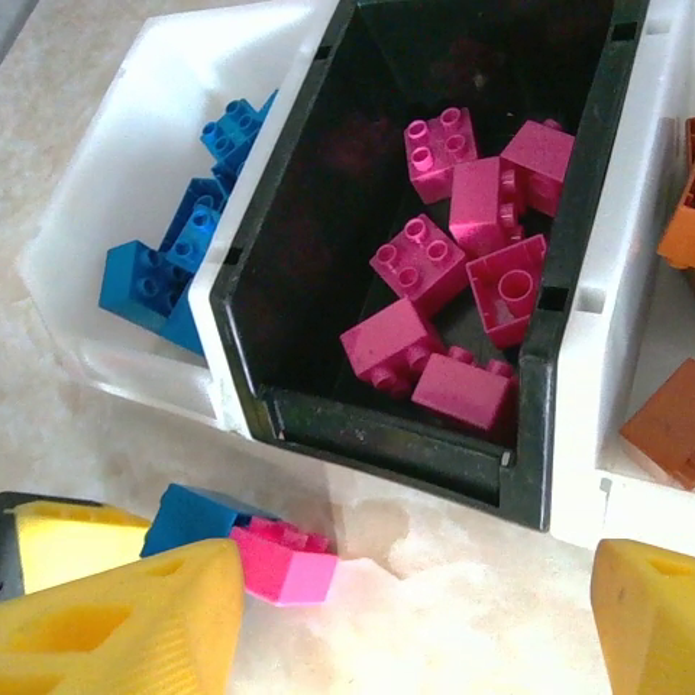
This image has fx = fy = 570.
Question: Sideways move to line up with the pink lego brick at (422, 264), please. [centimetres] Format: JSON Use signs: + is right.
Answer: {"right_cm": 0.3}

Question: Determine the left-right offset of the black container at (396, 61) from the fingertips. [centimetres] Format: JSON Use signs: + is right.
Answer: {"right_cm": -0.8}

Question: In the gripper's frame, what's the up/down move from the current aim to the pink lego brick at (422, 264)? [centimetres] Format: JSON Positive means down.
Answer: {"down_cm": -0.3}

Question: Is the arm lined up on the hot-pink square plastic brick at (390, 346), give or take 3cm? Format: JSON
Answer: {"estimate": true}

